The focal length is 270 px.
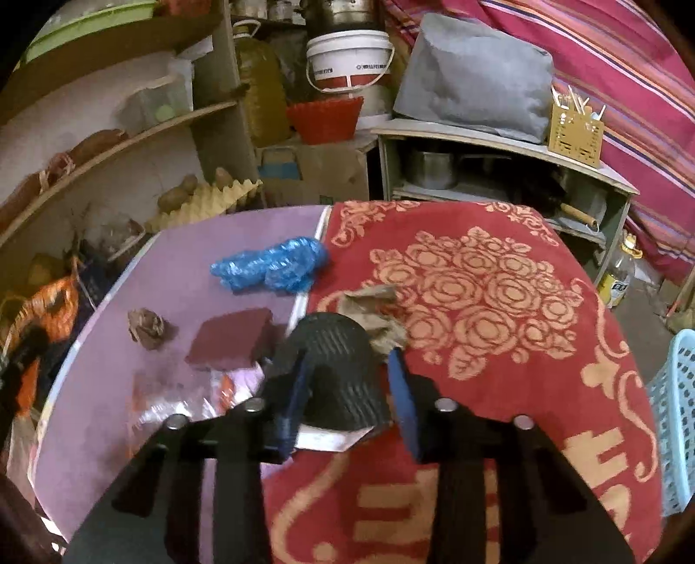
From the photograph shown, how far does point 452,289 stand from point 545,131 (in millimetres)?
633

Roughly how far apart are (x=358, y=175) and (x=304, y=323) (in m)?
0.522

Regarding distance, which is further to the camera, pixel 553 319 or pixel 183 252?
pixel 183 252

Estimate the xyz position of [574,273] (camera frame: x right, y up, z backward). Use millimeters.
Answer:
(266, 13, -233)

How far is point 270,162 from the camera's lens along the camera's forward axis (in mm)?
694

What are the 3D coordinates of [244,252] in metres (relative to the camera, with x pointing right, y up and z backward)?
(-0.109, 0.034, -0.265)

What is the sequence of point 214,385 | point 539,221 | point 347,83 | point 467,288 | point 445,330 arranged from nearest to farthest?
point 214,385, point 445,330, point 467,288, point 539,221, point 347,83

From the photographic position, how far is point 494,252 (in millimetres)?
282

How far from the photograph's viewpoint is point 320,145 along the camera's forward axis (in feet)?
2.055

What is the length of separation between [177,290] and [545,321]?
16.34 inches

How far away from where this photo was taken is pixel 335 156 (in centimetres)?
60.2

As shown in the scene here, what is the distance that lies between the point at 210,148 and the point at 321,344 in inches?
33.52

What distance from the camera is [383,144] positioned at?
2.128 feet

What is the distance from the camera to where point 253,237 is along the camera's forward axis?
1.147 feet

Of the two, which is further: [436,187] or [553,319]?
[436,187]

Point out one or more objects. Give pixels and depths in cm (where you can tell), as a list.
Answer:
- red patterned cloth (499, 346): 19.2 cm
- small brown wad (145, 325): 21.0 cm
- black ribbed paper cup (335, 346): 14.8 cm
- blue plastic glove (269, 265): 24.9 cm
- light blue basket (677, 412)

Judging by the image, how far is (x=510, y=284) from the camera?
24.1 centimetres

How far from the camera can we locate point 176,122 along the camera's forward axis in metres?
0.430
